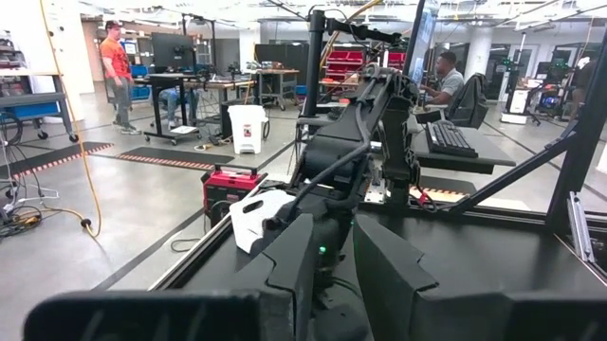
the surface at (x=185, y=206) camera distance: 101.9 in
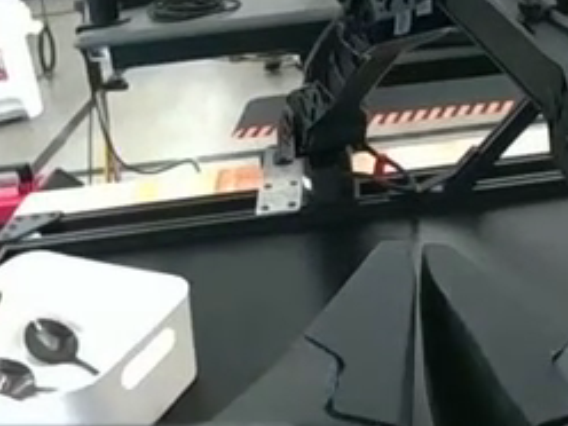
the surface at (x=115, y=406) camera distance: 21.5 in
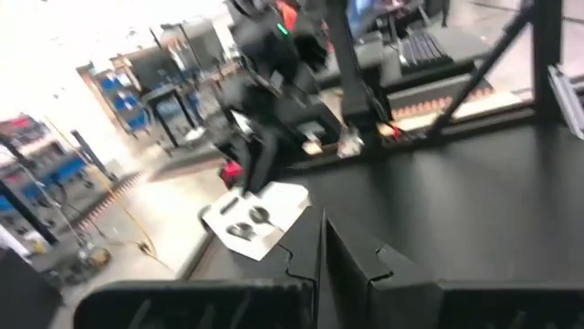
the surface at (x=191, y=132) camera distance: 184.4 in
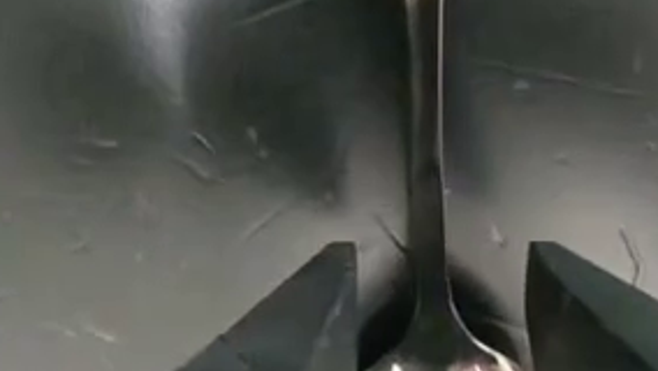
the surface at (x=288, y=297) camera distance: 3.4 in
